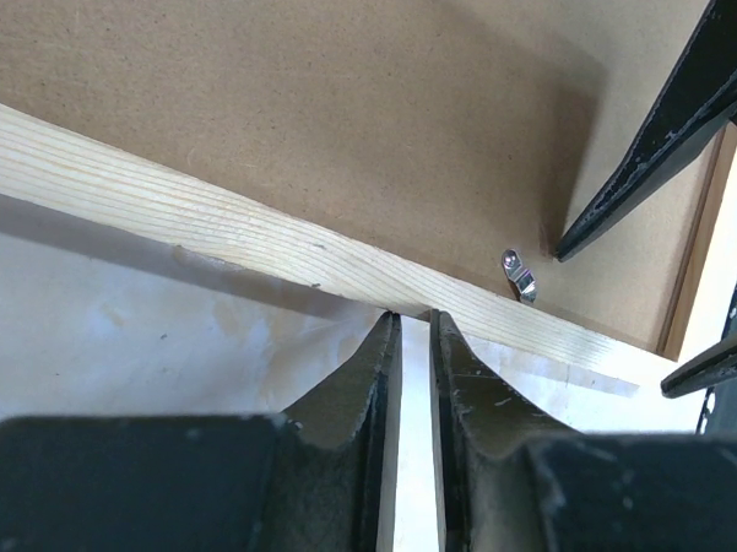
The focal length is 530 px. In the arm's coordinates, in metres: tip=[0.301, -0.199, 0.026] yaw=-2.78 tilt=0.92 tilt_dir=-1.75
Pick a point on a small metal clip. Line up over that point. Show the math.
Small metal clip: at (519, 276)
Spot straight below the gripper: (398, 320)
Gap right in the picture ≈ 0.048 m
Gap up in the picture ≈ 0.009 m
Picture right, in the arm's axes = (cos(yaw), sin(yaw)) = (cos(-2.78), sin(-2.78)) = (-0.935, -0.354)
Picture up, in the arm's axes = (-sin(yaw), cos(yaw)) = (0.354, -0.935)
Move = gap right × picture right + gap up × picture up = 0.048 × (-0.935, -0.354) + 0.009 × (0.354, -0.935) = (-0.042, -0.025) m
New position = tip + move = (0.301, -0.199) + (-0.042, -0.025) = (0.259, -0.224) m
Distance to move = √((-0.042)² + (-0.025)²) = 0.049 m
Lined up to begin with (within 0.02 m)? 0.049 ≥ 0.02, so no
